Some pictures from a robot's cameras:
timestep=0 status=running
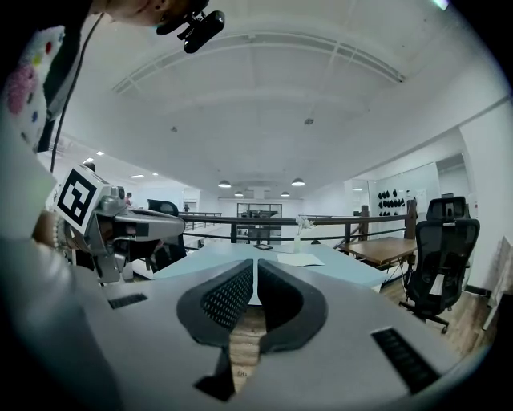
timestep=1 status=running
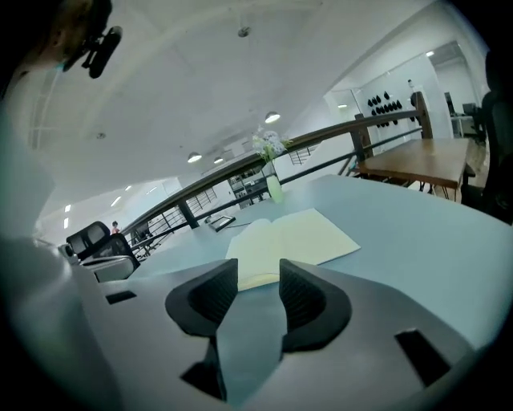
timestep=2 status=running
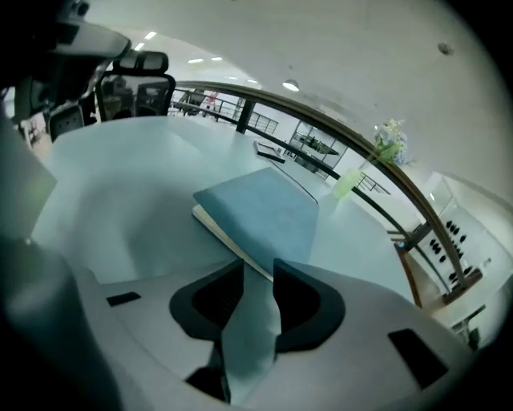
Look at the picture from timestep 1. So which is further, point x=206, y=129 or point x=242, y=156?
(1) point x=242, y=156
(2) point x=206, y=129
1
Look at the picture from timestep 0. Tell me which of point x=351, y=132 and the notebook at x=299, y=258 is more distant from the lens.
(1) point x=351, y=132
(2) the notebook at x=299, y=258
1
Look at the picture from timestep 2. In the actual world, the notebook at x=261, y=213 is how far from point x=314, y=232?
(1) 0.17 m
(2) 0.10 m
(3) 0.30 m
2
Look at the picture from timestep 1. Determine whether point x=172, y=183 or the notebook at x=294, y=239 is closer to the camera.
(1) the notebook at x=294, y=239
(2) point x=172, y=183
1
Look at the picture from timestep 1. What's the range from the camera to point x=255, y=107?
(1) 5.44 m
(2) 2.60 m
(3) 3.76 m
3
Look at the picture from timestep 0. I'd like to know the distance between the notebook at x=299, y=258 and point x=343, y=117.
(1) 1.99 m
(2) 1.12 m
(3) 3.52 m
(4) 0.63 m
3
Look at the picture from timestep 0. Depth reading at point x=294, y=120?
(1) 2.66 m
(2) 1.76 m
1
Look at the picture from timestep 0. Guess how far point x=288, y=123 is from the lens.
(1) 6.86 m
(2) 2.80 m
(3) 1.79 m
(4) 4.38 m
2
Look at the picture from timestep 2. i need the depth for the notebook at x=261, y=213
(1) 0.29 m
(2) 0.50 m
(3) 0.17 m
3
